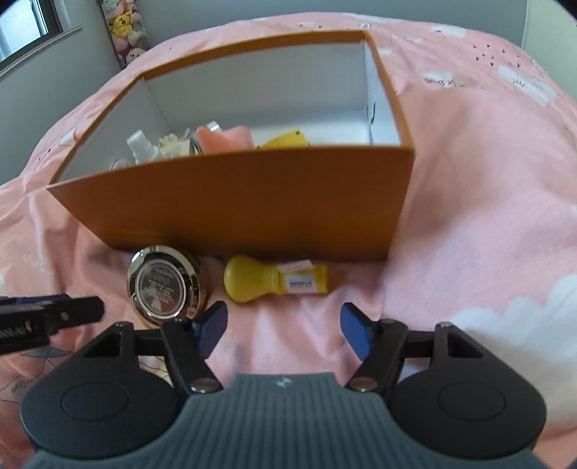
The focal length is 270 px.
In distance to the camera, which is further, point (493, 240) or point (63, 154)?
point (63, 154)

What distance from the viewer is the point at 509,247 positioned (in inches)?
4.10

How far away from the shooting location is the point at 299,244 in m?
0.200

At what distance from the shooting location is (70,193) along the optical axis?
0.579ft

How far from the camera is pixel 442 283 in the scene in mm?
127

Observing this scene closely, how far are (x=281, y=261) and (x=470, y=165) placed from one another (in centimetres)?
16.3

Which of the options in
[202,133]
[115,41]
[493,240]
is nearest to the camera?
[493,240]

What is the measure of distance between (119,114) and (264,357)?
315 millimetres

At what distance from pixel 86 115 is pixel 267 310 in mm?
625

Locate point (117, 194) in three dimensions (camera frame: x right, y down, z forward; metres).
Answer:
(-0.127, -0.036, 0.173)

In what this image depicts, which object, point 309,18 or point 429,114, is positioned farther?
point 309,18

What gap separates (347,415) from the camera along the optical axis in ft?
0.152

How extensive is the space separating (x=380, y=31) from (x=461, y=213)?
0.844m

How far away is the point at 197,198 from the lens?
16.8 cm

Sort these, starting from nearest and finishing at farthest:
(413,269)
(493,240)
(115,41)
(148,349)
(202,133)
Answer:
(148,349) < (493,240) < (413,269) < (202,133) < (115,41)

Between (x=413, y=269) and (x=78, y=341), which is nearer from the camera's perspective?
(x=413, y=269)

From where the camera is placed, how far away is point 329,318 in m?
0.188

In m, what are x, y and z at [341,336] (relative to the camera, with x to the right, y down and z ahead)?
(0.039, 0.066, 0.181)

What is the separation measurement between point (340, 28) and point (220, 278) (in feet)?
2.543

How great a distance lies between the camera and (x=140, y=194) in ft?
0.556

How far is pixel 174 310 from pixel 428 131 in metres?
0.277

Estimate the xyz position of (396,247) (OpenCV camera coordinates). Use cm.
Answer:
(7.9, 0.4, 18.4)

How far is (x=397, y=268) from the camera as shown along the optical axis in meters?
0.165
